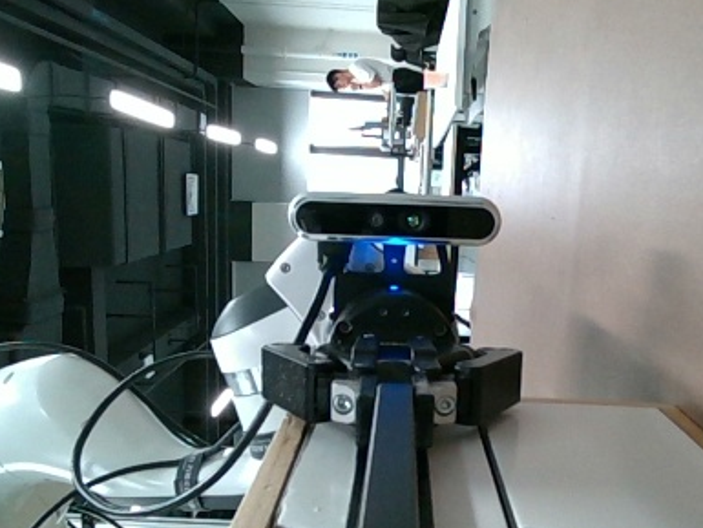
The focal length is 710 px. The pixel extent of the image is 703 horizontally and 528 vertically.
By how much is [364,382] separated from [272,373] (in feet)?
0.211

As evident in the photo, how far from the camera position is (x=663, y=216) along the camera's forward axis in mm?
410

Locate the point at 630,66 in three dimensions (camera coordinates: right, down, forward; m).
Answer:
(0.197, -0.139, 0.489)

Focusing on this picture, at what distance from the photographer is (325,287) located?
364 mm

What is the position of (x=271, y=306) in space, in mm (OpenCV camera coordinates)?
(-55, 30, 507)

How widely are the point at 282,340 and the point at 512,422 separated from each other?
0.736 feet

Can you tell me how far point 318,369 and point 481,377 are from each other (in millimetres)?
69

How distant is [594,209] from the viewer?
563 mm

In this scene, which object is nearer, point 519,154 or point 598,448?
point 598,448

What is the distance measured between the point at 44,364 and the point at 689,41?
53.7cm

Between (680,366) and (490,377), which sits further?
(680,366)

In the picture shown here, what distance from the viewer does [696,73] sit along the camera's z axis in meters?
0.375

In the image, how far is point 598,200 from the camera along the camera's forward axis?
21.76 inches

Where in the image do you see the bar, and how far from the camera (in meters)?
[388, 468], 0.187 meters

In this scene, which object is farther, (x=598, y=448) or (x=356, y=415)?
(x=598, y=448)

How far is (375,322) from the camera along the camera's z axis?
331 mm

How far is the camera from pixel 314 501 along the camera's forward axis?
234 millimetres

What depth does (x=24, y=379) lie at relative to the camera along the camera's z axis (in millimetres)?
589
